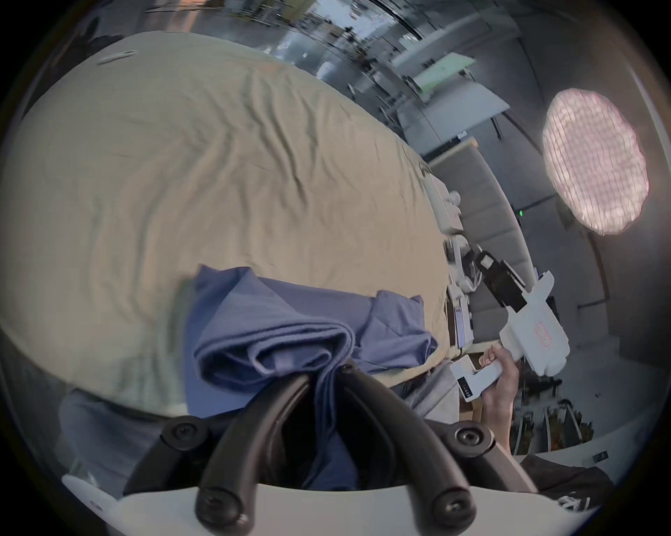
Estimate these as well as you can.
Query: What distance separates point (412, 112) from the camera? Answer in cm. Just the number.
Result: 289.1
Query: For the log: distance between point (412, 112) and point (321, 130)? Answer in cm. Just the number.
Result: 389.7
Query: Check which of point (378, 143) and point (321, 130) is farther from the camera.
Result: point (378, 143)
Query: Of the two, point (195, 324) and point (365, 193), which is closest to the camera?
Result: point (195, 324)
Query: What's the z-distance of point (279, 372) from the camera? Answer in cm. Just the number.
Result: 8.2
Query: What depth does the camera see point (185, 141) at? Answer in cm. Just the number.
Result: 22.8
